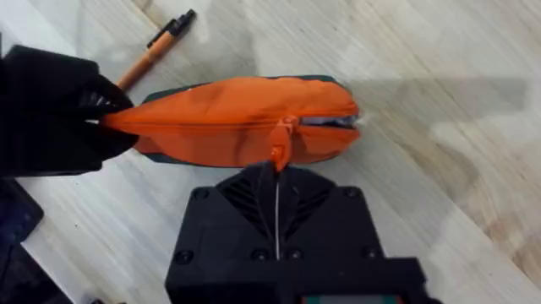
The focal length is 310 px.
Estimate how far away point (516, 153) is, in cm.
27.1
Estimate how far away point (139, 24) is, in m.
0.332
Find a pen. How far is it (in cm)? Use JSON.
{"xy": [164, 39], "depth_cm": 31.9}
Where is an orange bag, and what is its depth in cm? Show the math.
Location: (235, 122)
Edges: (108, 125), (352, 121)
Size in pixels = √((352 - 108)² + (125 - 121)²) = 244 px
True size ≈ 19.5 cm
Depth = focal length · true size / size in pixels = 310 · 19.5 / 244 = 24.8 cm
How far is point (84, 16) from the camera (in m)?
0.346
